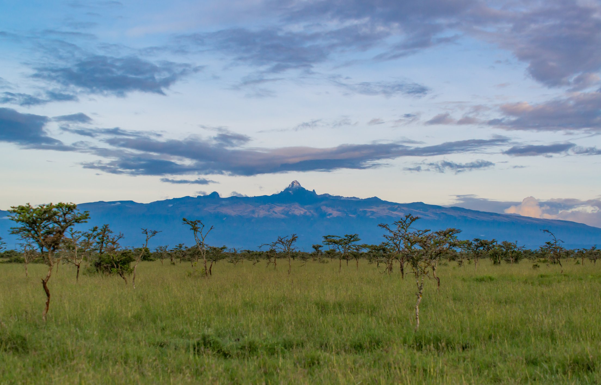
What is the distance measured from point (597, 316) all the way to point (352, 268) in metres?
24.2

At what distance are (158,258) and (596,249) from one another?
197 feet

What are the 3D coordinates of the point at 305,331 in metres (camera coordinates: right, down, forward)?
(0.13, 3.72, 8.96)

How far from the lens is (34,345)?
751 centimetres

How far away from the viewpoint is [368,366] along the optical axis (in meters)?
6.62

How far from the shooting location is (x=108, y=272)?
2295 cm

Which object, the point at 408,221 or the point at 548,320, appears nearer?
the point at 548,320

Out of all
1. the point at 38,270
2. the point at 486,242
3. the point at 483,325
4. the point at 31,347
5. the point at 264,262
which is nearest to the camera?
the point at 31,347

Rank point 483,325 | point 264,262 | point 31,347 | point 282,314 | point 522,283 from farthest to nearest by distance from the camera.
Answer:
point 264,262 → point 522,283 → point 282,314 → point 483,325 → point 31,347

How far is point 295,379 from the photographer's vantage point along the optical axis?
596 centimetres

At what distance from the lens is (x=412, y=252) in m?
9.70

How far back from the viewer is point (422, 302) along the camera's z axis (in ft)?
41.0

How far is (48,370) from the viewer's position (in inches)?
245

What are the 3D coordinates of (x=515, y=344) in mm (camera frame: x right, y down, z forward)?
(5033, 3557, 7863)

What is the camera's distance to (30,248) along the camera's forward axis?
24375 mm

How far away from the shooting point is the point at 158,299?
12.7 meters

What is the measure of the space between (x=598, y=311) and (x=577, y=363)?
5363mm

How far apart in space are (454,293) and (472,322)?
18.1 ft

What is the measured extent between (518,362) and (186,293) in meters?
11.7

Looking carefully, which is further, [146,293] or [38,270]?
[38,270]

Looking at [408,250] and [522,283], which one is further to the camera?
[522,283]

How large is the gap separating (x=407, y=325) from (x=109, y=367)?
726cm

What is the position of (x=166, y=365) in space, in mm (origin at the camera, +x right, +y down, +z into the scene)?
(-2675, 3458, 6727)
